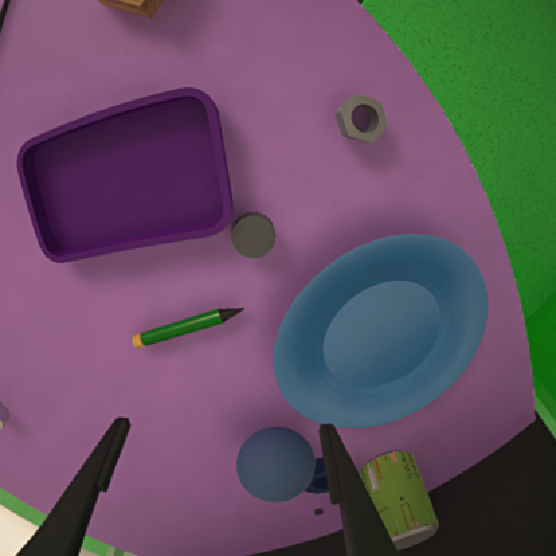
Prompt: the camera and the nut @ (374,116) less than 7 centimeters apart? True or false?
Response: False.

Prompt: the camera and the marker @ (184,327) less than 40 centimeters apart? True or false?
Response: True.

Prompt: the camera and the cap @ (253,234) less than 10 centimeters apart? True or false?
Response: False.

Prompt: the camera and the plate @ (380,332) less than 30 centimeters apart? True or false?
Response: True.

